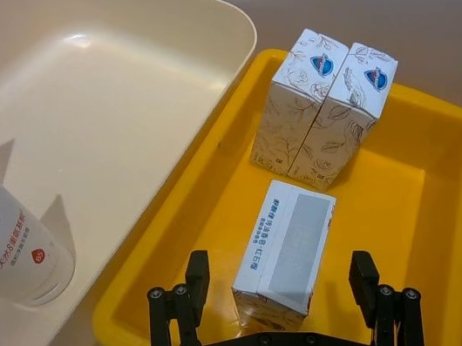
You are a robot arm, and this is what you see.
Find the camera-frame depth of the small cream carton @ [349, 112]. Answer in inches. approx. 8.3 inches
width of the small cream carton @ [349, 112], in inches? approx. 1.3 inches
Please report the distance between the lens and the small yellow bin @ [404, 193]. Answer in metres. approx. 0.297 metres
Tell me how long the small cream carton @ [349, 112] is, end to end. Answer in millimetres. approx. 110 millimetres
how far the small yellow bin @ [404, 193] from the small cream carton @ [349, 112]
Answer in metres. approx. 0.122 metres
